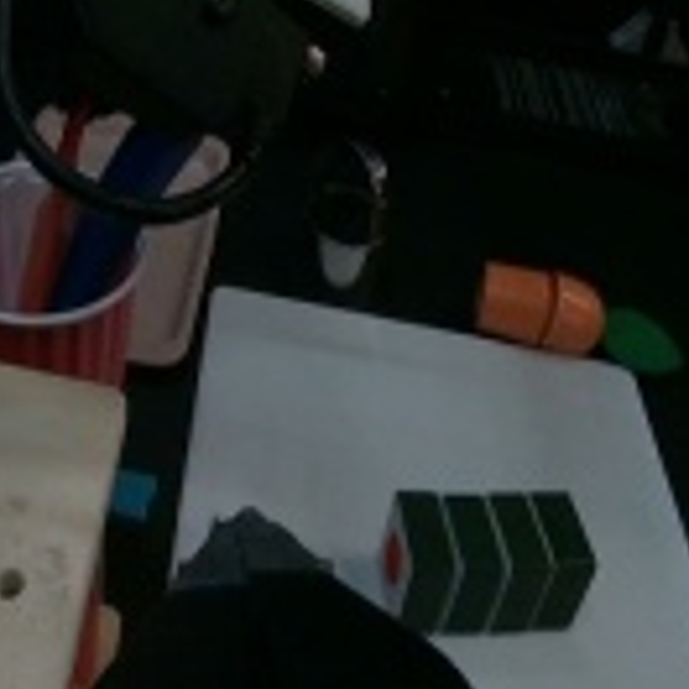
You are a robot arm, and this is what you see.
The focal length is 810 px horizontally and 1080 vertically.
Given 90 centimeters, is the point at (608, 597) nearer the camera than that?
Yes

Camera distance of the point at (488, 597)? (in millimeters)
The point at (488, 597) sits about 365 millimeters away.

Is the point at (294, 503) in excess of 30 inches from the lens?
No

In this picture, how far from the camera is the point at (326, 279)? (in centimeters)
The depth is 53.2 centimeters.

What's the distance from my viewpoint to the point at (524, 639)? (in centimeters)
I'd say 38.0 centimeters.

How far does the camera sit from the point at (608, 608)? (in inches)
15.9 inches, roughly.

